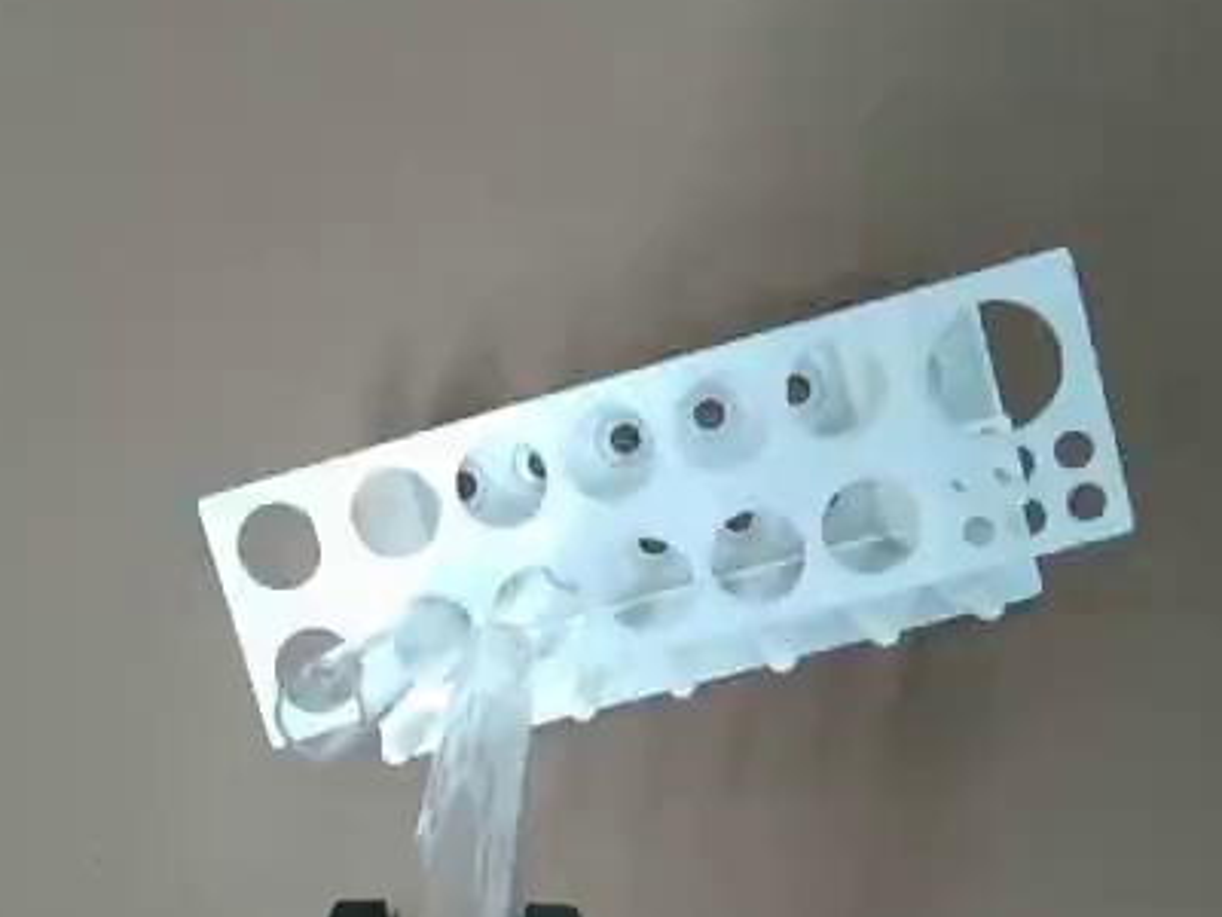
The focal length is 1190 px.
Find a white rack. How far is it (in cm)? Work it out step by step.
Location: (673, 524)
Endpoints: (241, 655), (1108, 408)
Span in the image = √((1108 − 241)² + (655 − 408)²) = 901 px
Real span ≈ 22.1 cm
Depth = focal length × real span / span in the image = 1190 × 22.1 / 901 = 29.2 cm
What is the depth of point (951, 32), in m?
0.353
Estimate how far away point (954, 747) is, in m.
0.385
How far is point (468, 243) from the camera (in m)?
0.379
